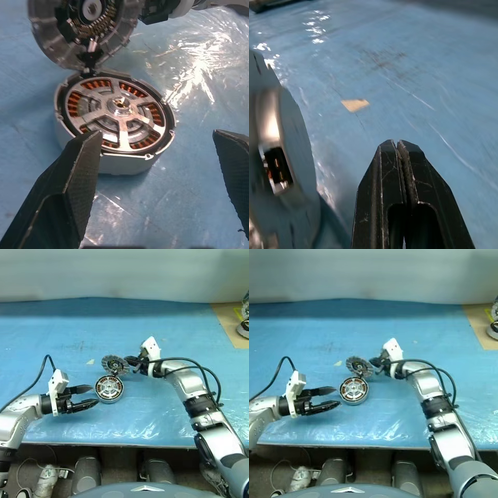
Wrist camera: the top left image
Operator: Could you estimate how far the surface at (90,89) is from the camera? Use a full sentence.
Robot: The z-distance from the camera to the surface at (90,89) is 15.8 centimetres.
Operator: For this image, determine the depth of the spoked rotor @ (119,110). Use a full sentence.
Robot: The camera depth at the spoked rotor @ (119,110) is 15.0 centimetres.
Operator: is the surface at (14,88) nearer to camera compared to the surface at (237,86)
Robot: Yes.
Operator: Depth to the surface at (241,190), please. Use a full sentence.
Robot: The surface at (241,190) sits 7.2 centimetres from the camera.
Operator: What's the range from the camera to the surface at (83,18)? Use a full sentence.
Robot: The surface at (83,18) lies at roughly 14.6 centimetres from the camera.
